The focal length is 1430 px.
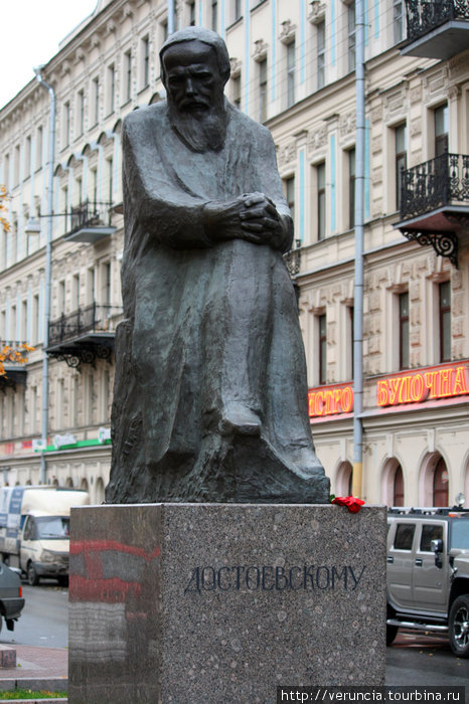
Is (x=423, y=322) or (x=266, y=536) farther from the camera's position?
(x=423, y=322)

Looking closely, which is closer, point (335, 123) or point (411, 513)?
point (411, 513)

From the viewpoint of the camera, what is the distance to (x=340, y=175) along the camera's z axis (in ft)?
106

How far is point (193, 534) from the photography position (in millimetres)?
5543

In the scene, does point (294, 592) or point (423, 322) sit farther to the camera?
point (423, 322)

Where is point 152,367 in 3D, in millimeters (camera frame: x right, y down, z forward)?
(-365, 69, 6344)

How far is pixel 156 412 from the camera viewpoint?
20.7 feet

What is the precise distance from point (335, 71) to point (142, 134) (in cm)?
2680

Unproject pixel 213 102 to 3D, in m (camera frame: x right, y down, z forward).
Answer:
(-0.10, -1.16, 6.63)

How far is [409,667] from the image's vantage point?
14.6 metres

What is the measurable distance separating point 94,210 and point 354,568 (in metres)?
42.5

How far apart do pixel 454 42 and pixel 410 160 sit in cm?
313

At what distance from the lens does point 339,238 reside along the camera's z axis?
32.0 metres

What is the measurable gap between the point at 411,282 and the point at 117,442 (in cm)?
2247

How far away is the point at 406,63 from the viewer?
96.3 ft

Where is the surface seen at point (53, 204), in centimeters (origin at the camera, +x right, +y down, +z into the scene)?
(-693, -565, 5469)

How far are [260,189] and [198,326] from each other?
856mm

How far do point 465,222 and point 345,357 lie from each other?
21.0 ft

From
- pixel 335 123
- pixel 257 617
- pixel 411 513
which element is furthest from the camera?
pixel 335 123

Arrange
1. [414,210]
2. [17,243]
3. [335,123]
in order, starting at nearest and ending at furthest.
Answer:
[414,210]
[335,123]
[17,243]

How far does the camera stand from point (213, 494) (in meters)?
5.82

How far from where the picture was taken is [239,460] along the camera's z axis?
5828 millimetres

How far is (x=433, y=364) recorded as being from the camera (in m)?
27.6
